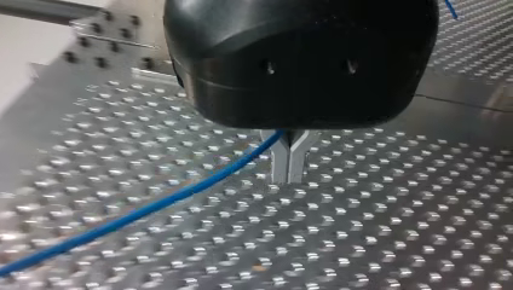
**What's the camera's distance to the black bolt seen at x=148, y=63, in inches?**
approximately 13.8 inches

